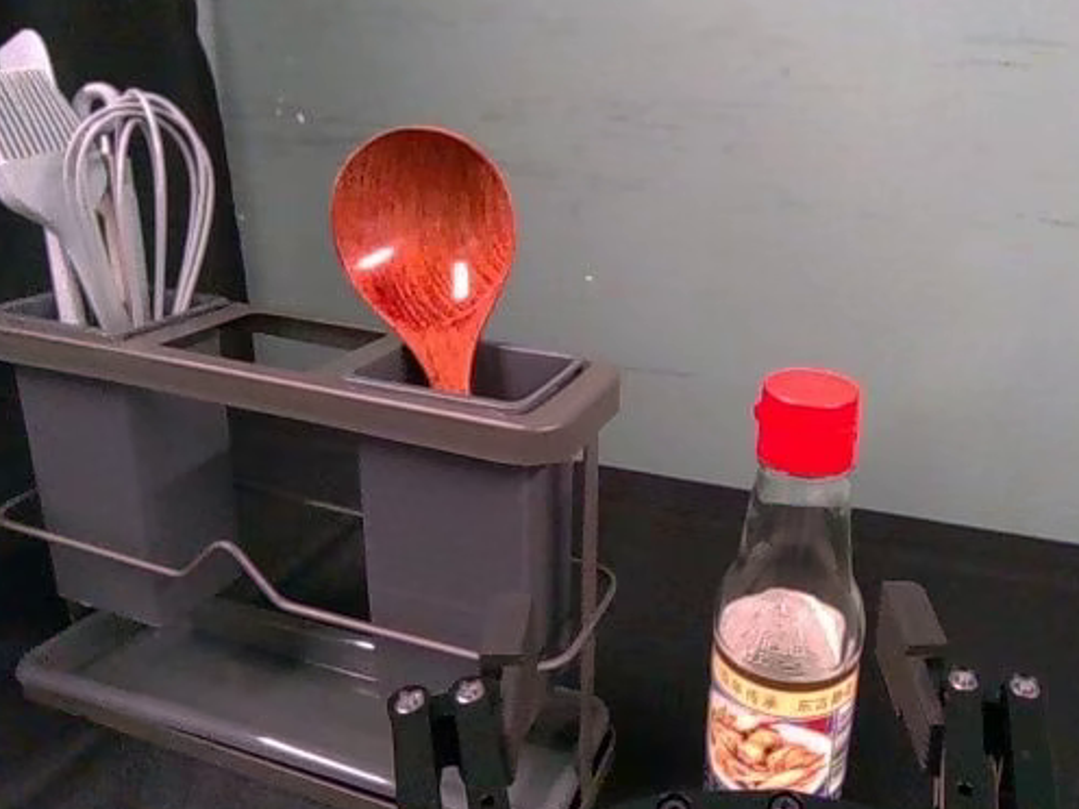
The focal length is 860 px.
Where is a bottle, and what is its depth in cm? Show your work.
Location: (790, 616)
Endpoints: (724, 575), (860, 589)
Apparent span = √((860 − 724)² + (589 − 575)²) = 137 px
Actual span ≈ 4.1 cm
Depth = focal length × actual span / apparent span = 860 × 4.1 / 137 = 25.7 cm
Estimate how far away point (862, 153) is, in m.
0.754
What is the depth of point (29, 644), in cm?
37.3
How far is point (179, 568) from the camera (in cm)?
32.3
